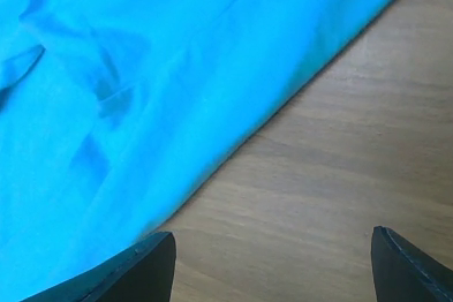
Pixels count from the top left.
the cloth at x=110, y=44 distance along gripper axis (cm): 13.4
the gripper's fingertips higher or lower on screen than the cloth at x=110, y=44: lower
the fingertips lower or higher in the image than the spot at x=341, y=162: lower
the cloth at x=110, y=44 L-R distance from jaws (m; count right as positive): -0.091
